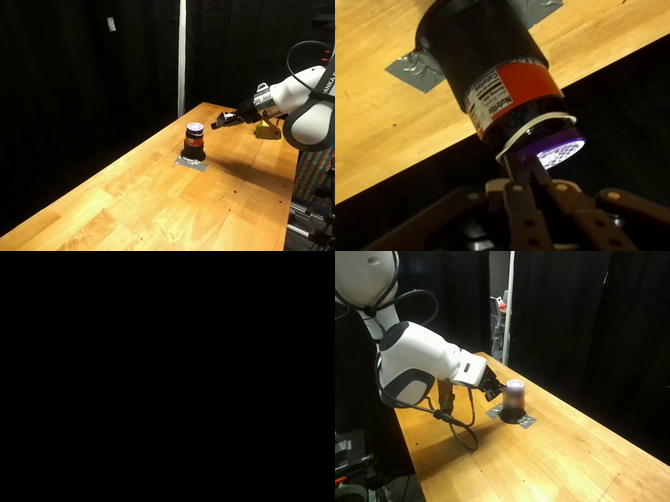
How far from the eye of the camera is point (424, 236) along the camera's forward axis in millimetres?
95

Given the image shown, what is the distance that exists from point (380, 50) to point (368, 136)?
0.156 m

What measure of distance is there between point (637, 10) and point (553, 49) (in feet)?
0.370

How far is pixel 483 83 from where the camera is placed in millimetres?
229

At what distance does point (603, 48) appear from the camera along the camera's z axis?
0.461 metres

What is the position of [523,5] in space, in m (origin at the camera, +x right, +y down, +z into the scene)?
(0.018, -0.109, 0.292)

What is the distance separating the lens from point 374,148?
16.16 inches

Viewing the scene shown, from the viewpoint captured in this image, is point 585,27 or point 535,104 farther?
point 585,27

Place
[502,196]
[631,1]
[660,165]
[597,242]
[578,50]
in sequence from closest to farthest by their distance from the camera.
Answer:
[597,242]
[502,196]
[631,1]
[578,50]
[660,165]

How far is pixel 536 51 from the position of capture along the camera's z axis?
252mm

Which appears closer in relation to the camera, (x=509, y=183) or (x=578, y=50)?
(x=509, y=183)

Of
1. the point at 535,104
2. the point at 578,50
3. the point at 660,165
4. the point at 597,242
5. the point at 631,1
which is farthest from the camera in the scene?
the point at 660,165

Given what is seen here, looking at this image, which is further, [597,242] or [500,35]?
[500,35]

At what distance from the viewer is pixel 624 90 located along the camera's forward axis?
94.0 cm

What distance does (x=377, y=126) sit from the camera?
358 millimetres

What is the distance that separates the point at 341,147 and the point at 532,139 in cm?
26.1

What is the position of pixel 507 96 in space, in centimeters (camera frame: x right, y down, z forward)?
(0.3, -2.1, 22.3)

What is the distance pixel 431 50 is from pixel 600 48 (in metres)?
0.281

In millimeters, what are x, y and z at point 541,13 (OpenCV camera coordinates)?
(37, -110, 317)

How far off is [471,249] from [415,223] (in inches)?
1.20

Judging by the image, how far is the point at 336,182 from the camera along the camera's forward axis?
1.476ft

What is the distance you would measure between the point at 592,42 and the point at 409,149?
300 mm

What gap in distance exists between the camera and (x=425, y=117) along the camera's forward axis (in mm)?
398
